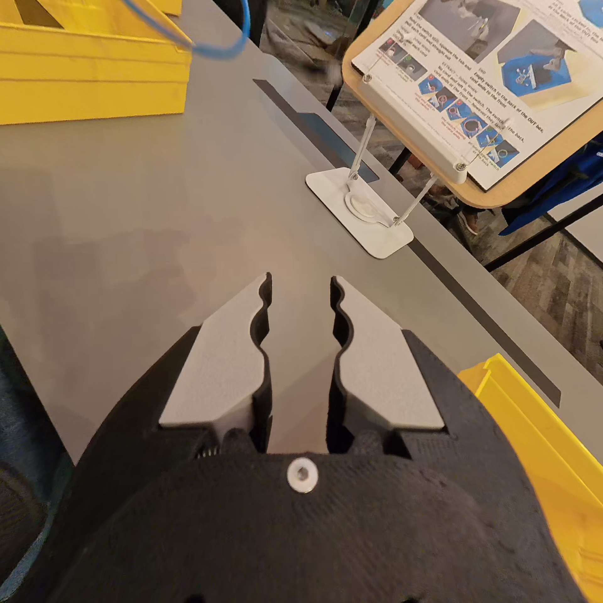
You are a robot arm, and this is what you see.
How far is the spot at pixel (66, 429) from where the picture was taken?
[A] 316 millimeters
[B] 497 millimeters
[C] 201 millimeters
C
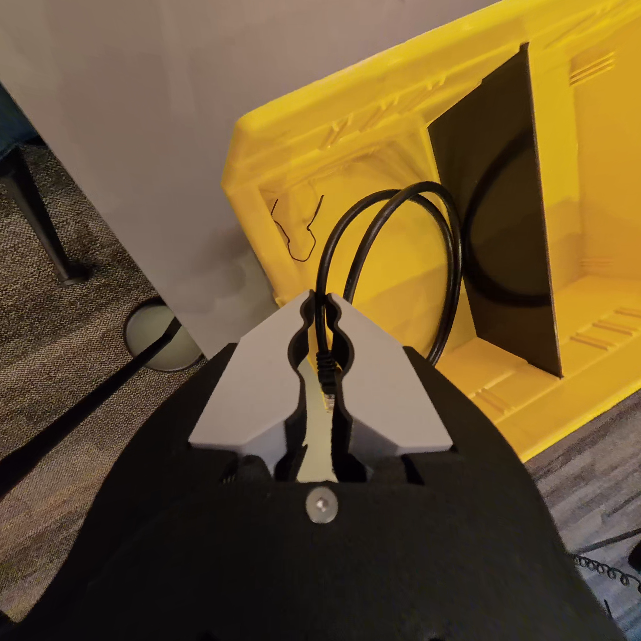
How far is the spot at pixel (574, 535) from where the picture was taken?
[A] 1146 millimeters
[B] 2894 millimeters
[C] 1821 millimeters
C
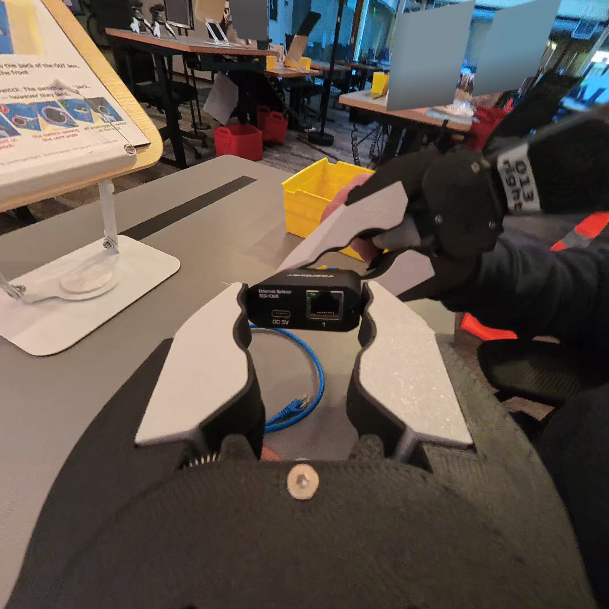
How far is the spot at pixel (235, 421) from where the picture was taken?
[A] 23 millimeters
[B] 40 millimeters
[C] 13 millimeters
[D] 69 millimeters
D
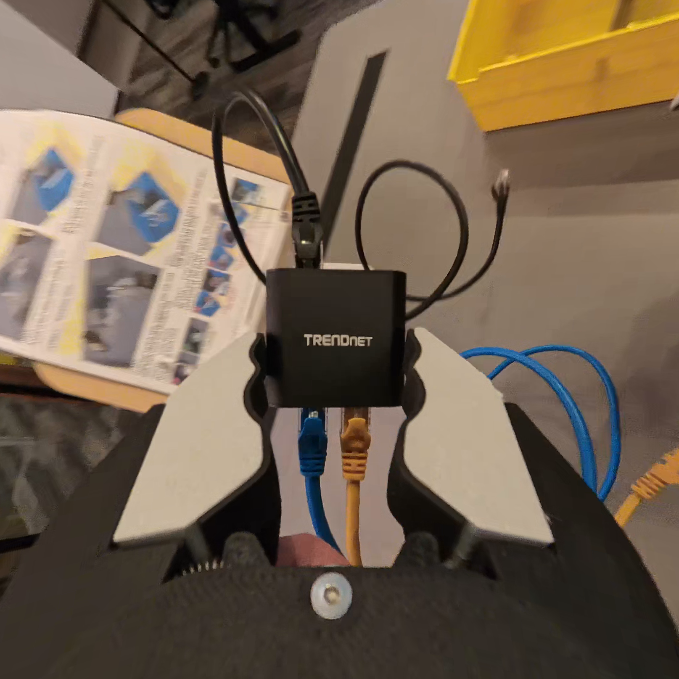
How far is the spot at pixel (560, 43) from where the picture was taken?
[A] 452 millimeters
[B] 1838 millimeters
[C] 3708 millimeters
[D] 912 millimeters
A
